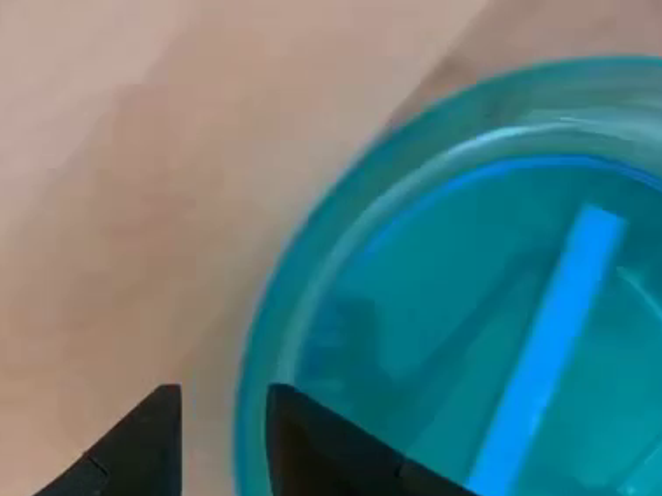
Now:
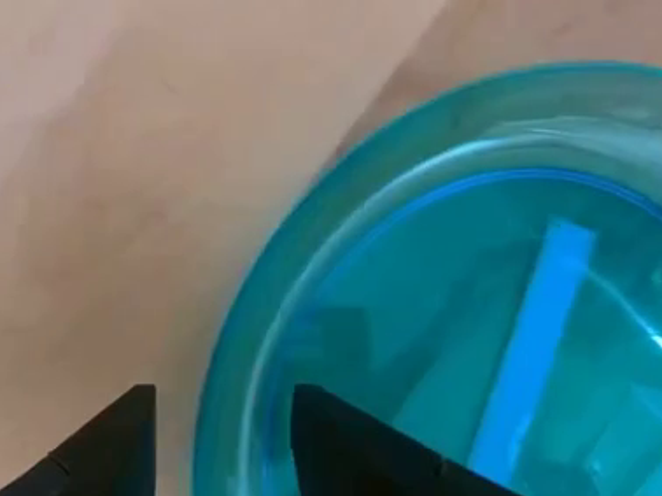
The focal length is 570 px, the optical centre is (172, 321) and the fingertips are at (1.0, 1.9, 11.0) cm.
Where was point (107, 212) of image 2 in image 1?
[156, 195]
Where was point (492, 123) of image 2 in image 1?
[524, 111]
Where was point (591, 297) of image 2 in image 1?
[612, 289]
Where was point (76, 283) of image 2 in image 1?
[124, 256]
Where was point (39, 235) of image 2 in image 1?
[95, 212]
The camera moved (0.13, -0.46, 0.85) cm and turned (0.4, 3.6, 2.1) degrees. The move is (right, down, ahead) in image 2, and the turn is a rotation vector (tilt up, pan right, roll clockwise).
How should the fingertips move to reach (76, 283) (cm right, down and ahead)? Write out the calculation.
In image 1: (124, 256)
Lens distortion: small
Corrected for the turn = (124, 256) rotated by (-0.4, -3.6, -2.1) degrees = (85, 262)
Shift in y = 262 - 283 = -21 px
Pixels from centre = 262 - 321 = -59 px
Depth = (focal length × move down - pixels from centre × move ahead) / shift = (570 × (-0.46) - (-59) × 0.85) / (-21) = (-262.2 - (-50.15)) / (-21) = -212.05 / (-21) = 10.1 cm
Right of the camera = (x - centre x) × depth / focal length = (76 - 172) × 10.1 / 570 = -1.7 cm
Down from the camera = (y - centre y) × depth / focal length = (283 - 321) × 10.1 / 570 = -0.7 cm
Offset = (right, down, depth) - fingertips = (-1.7, -0.7, 10.1) - (1.0, 1.9, 11.0) = (-2.7, -2.6, -0.9) cm
Between the fingers? no
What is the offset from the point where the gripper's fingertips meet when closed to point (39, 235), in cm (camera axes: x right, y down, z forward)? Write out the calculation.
In image 1: (95, 212)
Lens distortion: small
Corrected for the turn = (95, 212) rotated by (-0.4, -3.6, -2.1) degrees = (54, 219)
Shift in y = 219 - 235 = -16 px
Pixels from centre = 219 - 321 = -102 px
Depth = (focal length × move down - pixels from centre × move ahead) / shift = (570 × (-0.46) - (-102) × 0.85) / (-16) = (-262.2 - (-86.7)) / (-16) = -175.5 / (-16) = 11.0 cm
Right of the camera = (x - centre x) × depth / focal length = (39 - 172) × 11.0 / 570 = -2.6 cm
Down from the camera = (y - centre y) × depth / focal length = (235 - 321) × 11.0 / 570 = -1.7 cm
Offset = (right, down, depth) - fingertips = (-2.6, -1.7, 11.0) - (1.0, 1.9, 11.0) = (-3.6, -3.6, 0.0) cm
Between the fingers? no
